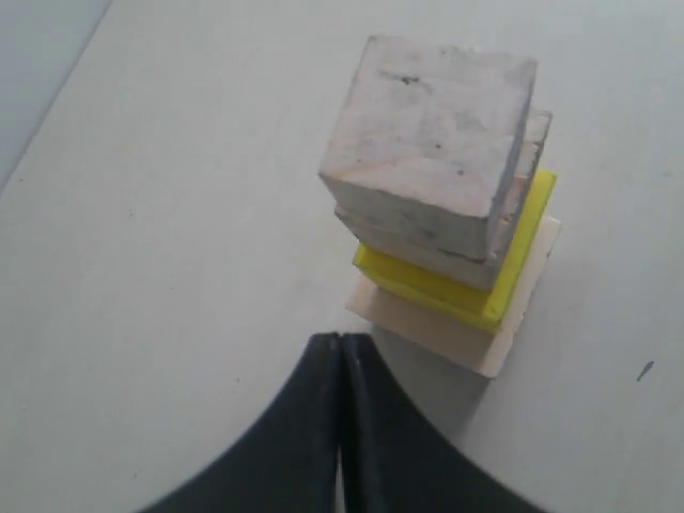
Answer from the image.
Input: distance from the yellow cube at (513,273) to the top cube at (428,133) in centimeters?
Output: 9.4 centimetres.
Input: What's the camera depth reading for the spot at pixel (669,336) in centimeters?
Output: 29.5 centimetres.
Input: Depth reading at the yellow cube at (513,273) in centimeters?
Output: 18.9 centimetres.
